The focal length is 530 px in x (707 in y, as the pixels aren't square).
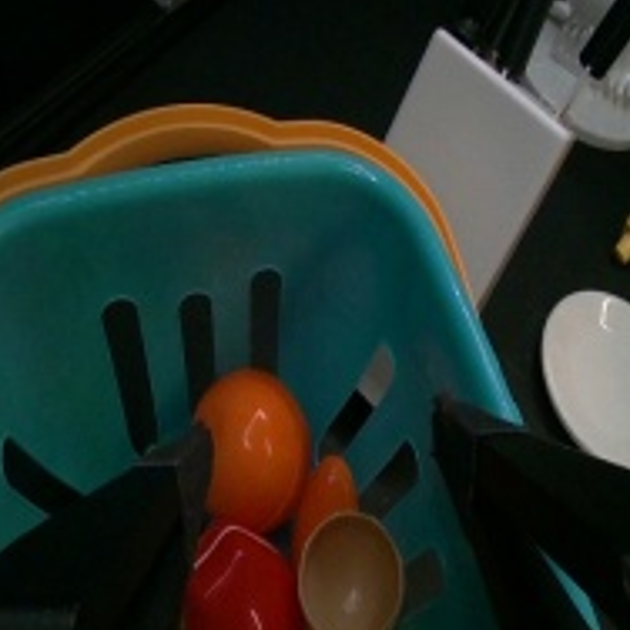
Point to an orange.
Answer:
[253,444]

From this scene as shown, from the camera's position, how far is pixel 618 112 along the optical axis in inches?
16.93

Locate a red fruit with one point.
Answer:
(242, 618)

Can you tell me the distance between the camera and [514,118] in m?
0.25

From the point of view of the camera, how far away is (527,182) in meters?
0.25

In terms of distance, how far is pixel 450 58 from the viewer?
261 millimetres

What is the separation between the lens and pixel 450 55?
26.1 cm

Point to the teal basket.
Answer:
[85, 236]

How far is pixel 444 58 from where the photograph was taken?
0.26 meters
